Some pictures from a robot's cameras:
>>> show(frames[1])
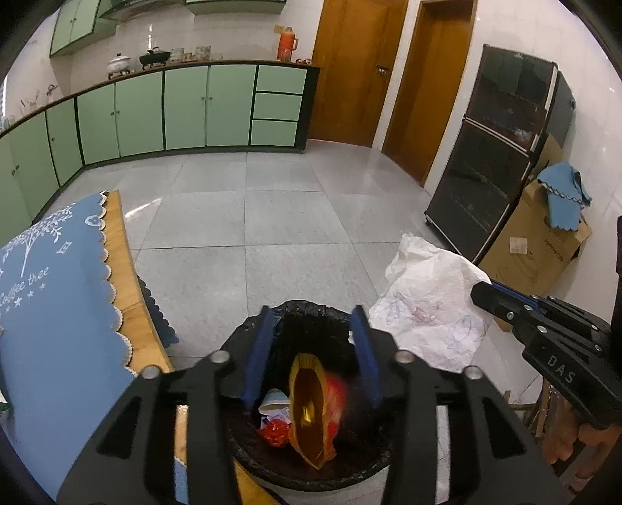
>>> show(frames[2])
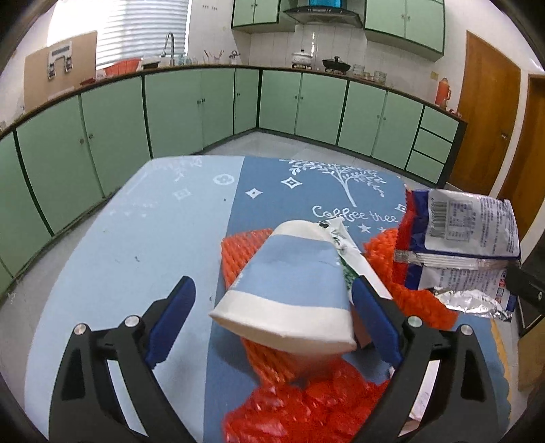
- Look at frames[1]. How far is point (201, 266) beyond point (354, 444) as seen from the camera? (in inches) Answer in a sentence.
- Point (201, 266) sits deeper in the scene than point (354, 444), by 19.7 inches.
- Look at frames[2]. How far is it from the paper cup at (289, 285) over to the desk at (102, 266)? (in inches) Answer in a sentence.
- The desk at (102, 266) lies at a distance from the paper cup at (289, 285) of about 8.1 inches.
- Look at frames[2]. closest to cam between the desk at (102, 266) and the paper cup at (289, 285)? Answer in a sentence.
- Comparing the desk at (102, 266) and the paper cup at (289, 285), the smaller distance from the camera belongs to the paper cup.
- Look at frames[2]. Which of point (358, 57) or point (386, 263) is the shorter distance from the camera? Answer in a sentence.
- Depth-wise, of point (358, 57) and point (386, 263), the nearer is point (386, 263).
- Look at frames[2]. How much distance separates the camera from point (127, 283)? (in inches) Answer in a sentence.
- In camera coordinates, point (127, 283) has a depth of 6.3 inches.
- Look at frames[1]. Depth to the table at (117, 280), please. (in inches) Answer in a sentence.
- From where the picture was taken, the table at (117, 280) is about 7.4 inches away.
